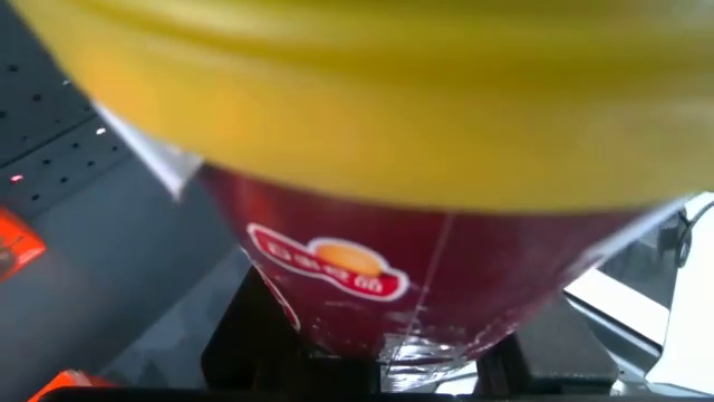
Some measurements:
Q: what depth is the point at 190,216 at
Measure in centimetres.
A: Roughly 32.4 cm from the viewpoint.
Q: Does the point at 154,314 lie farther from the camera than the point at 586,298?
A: No
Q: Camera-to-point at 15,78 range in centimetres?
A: Roughly 24.9 cm.
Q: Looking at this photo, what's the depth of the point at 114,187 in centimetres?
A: Depth: 33.2 cm.
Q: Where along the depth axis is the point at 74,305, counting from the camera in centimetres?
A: The depth is 26.9 cm.
